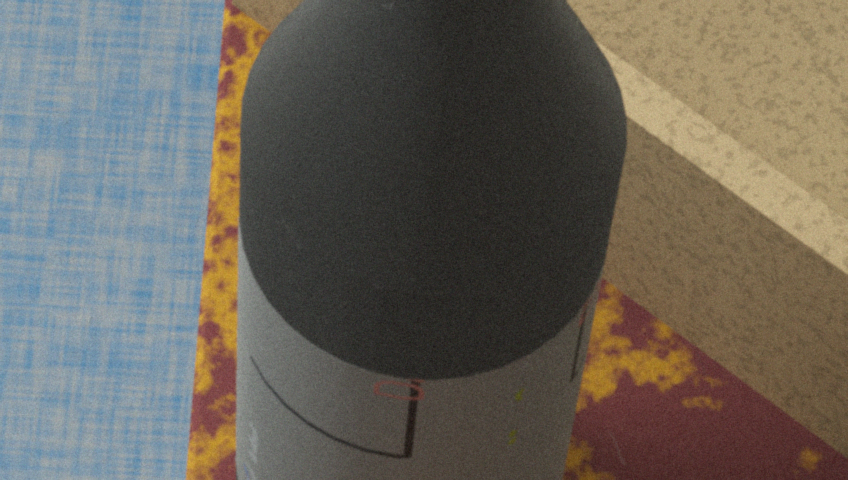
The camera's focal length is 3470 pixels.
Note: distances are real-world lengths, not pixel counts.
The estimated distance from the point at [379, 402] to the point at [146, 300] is 112 cm.
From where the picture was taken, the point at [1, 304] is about 181 cm away.
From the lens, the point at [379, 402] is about 70 cm away.
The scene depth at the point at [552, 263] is 67 cm.
